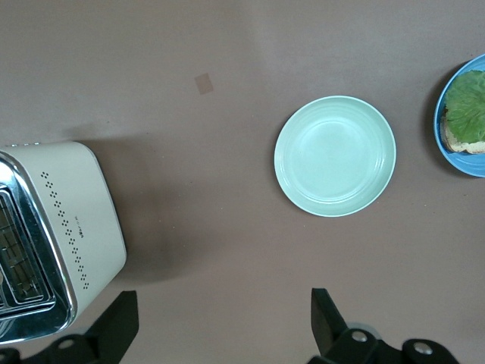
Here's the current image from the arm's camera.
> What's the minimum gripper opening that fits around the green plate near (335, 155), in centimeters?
20.2
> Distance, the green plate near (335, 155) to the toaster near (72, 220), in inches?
16.2
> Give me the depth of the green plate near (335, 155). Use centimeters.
49.7
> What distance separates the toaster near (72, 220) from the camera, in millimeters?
394
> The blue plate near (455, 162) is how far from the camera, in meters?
0.484
